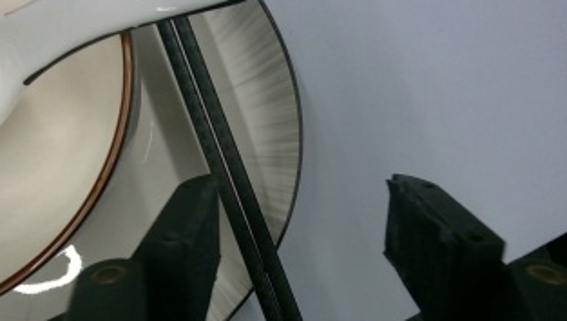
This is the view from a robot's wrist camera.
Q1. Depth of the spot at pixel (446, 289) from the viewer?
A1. approx. 7.3 cm

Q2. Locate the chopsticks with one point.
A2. (238, 189)

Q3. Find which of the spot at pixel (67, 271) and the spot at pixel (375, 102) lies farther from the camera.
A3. the spot at pixel (375, 102)

